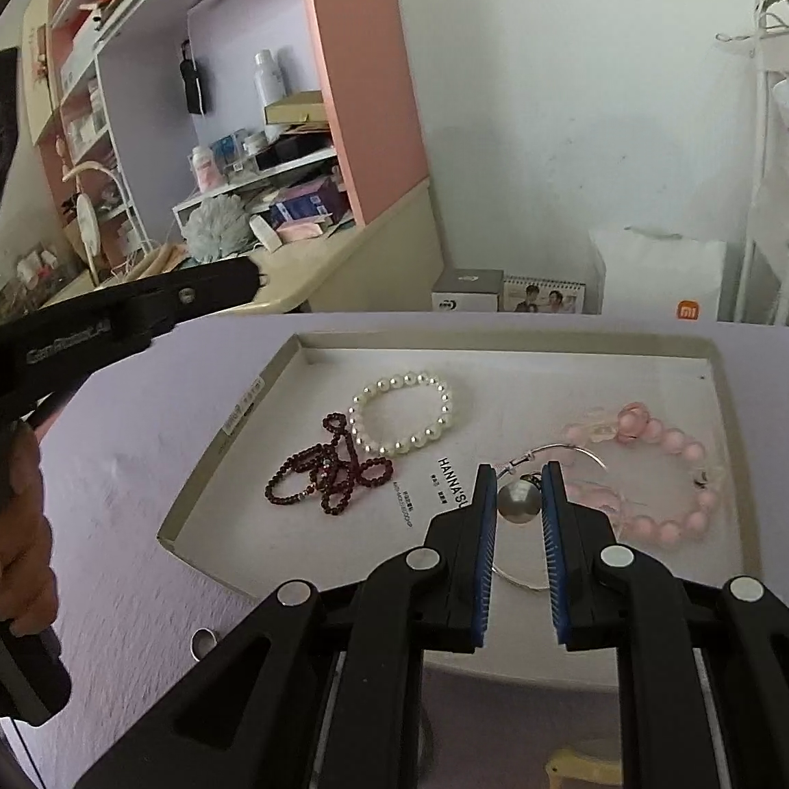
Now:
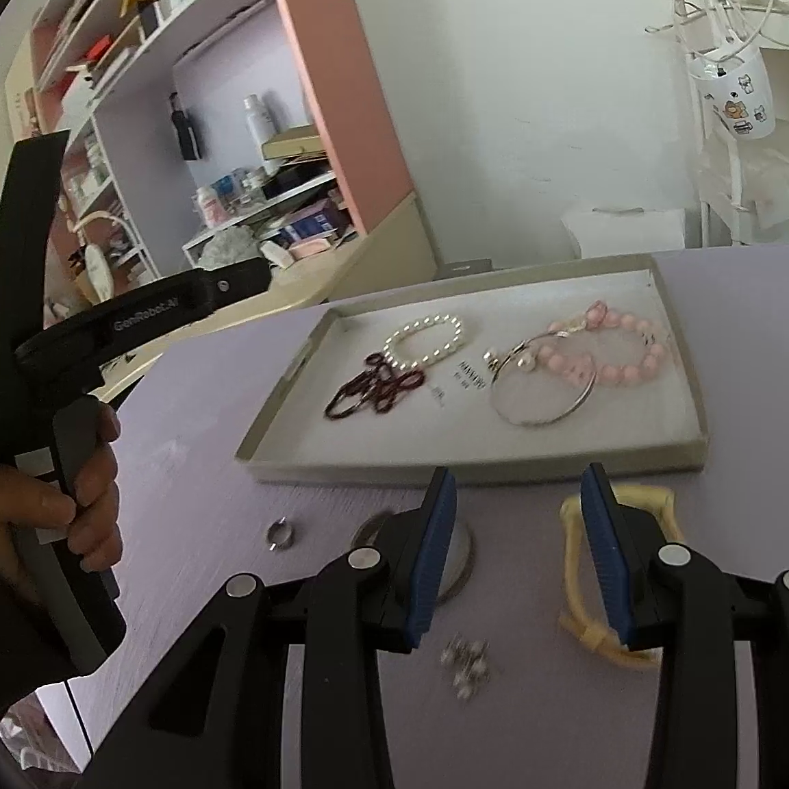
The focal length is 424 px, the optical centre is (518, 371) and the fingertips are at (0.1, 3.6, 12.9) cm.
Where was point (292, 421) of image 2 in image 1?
[227, 493]
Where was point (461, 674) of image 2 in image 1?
out of view
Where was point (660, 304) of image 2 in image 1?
[718, 417]
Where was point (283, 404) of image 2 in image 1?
[219, 466]
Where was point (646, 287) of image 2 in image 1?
[700, 381]
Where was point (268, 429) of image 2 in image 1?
[198, 500]
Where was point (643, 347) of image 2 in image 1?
[690, 490]
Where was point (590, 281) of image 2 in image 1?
[628, 361]
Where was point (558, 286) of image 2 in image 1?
[585, 362]
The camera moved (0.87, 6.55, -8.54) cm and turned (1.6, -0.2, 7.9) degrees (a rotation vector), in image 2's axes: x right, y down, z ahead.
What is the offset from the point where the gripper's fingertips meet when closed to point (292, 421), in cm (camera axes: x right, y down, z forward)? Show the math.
Match in image 1: (227, 493)
Lens distortion: too large to triangulate
Estimated depth ≈ 29.6 cm
Right of the camera ≈ -17.7 cm
Down from the camera ≈ 3.9 cm
Offset = (right, down, depth) − fingertips = (-17.7, 3.9, 29.6) − (0.1, 3.6, 12.9) = (-17.8, 0.3, 16.7) cm
Between the fingers? no
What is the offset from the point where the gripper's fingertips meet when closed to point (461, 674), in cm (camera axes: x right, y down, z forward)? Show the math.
Match in image 1: out of view, so can't triangulate
Estimated depth ≈ 14.7 cm
Right of the camera ≈ -2.5 cm
Down from the camera ≈ 13.1 cm
Offset = (right, down, depth) − fingertips = (-2.5, 13.1, 14.7) − (0.1, 3.6, 12.9) = (-2.6, 9.5, 1.8) cm
Between the fingers? no
